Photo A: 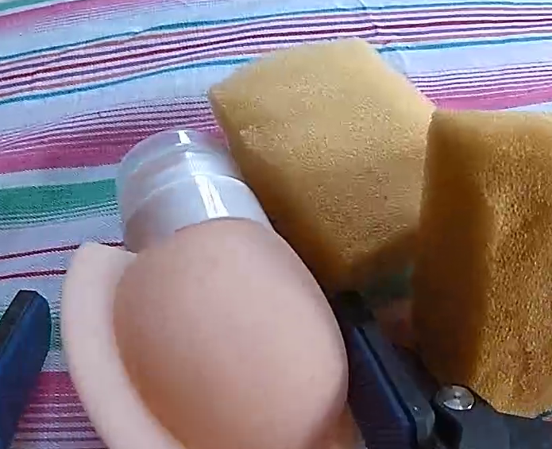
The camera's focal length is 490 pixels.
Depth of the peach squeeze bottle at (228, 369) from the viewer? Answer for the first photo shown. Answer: 8.4 cm.
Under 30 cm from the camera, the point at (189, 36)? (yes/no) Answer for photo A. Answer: Yes.
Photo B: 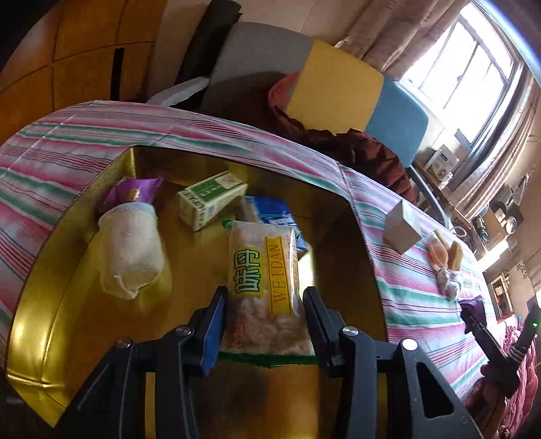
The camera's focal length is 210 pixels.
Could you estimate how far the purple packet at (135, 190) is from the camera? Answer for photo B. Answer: 16.4 cm.
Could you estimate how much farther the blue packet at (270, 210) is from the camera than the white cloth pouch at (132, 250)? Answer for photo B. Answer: 8.5 cm.
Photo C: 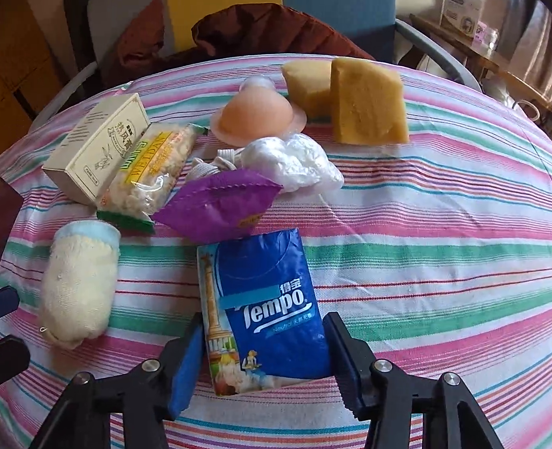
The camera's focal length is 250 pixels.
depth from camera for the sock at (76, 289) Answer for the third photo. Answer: 9.0 cm.
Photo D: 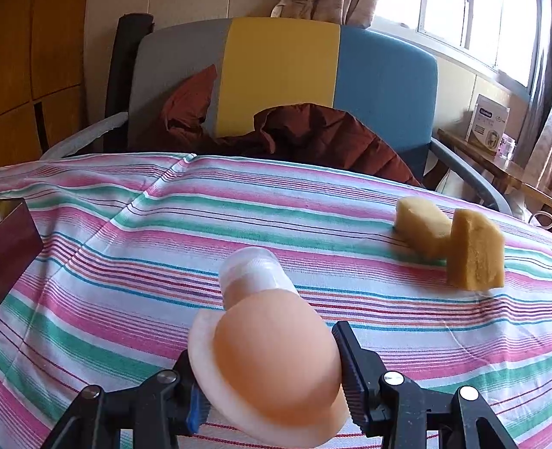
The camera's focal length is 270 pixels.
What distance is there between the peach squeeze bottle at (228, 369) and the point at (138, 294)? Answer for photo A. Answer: 2.2 cm.
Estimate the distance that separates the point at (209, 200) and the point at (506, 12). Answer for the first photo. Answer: 20.3 cm.
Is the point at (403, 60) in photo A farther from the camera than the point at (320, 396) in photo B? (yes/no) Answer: Yes.
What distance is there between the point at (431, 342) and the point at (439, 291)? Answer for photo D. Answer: 5.9 cm.
